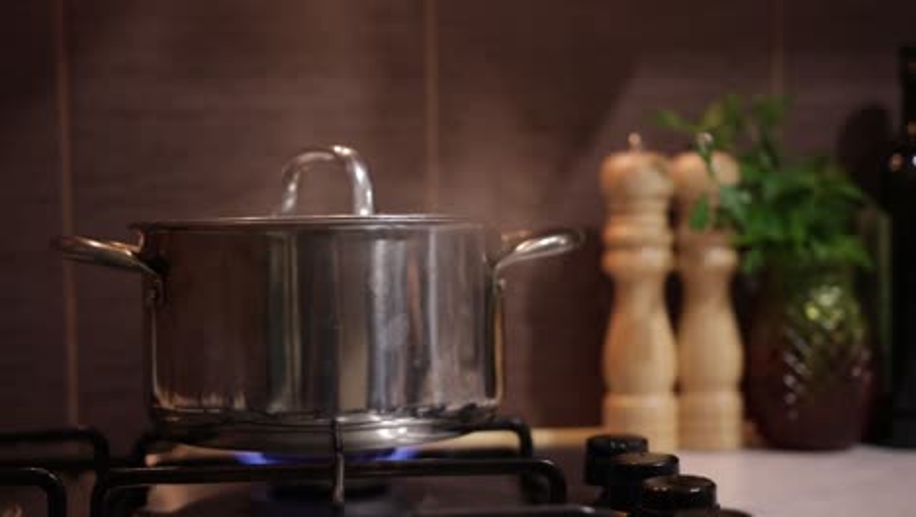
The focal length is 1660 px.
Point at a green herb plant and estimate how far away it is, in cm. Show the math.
Pixel: (774, 190)
Opposite edges: (670, 110), (864, 267)
Size in pixels = sqrt((864 - 670)**2 + (267 - 110)**2) = 250 px
Actual size ~ 18.1 cm
Distance = focal length * actual size / size in pixels = 1660 * 18.1 / 250 = 120.2 cm
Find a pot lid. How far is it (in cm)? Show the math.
Pixel: (292, 196)
Opposite edges: (132, 224), (476, 224)
Size in pixels = 476 - 132 = 344 px
Actual size ~ 22.4 cm
Distance = focal length * actual size / size in pixels = 1660 * 22.4 / 344 = 108.1 cm
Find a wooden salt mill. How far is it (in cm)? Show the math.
Pixel: (637, 300)
Opposite edges: (633, 136), (656, 449)
Size in pixels = sqrt((656 - 633)**2 + (449 - 136)**2) = 314 px
Actual size ~ 22.8 cm
Distance = focal length * actual size / size in pixels = 1660 * 22.8 / 314 = 120.5 cm
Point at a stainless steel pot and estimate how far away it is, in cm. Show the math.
Pixel: (320, 320)
Opposite edges: (69, 257), (578, 241)
Size in pixels = sqrt((578 - 69)**2 + (257 - 241)**2) = 509 px
Actual size ~ 30.8 cm
Distance = focal length * actual size / size in pixels = 1660 * 30.8 / 509 = 100.4 cm
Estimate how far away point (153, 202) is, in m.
1.23
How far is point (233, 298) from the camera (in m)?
1.00
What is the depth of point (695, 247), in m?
1.22
